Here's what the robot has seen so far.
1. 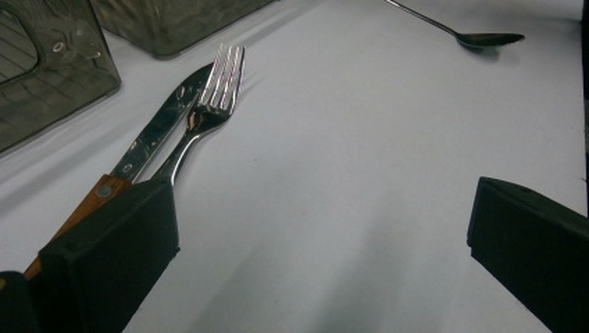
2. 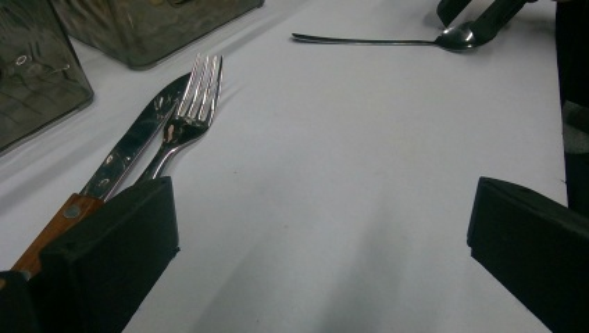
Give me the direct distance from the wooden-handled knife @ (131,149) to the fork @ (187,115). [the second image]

Approximately 3.8 cm.

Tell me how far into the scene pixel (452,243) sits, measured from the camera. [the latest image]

Approximately 14.8 cm.

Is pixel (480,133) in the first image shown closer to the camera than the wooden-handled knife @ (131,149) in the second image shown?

Nope.

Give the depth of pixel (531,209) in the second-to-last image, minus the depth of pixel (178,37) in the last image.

-14.5 cm.

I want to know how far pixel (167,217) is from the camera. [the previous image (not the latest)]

Approximately 8.0 cm.

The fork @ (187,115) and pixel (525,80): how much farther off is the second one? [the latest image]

Approximately 7.7 cm.

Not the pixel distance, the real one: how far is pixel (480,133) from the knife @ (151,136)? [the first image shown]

Approximately 20.2 cm.

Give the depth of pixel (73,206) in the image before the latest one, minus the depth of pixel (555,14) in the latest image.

-22.1 cm.

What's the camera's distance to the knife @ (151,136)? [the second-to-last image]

Approximately 16.0 cm.

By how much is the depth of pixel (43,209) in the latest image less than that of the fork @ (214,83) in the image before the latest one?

6.3 cm.

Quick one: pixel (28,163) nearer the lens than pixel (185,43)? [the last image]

Yep.

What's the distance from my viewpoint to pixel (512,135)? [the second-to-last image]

Approximately 20.0 cm.

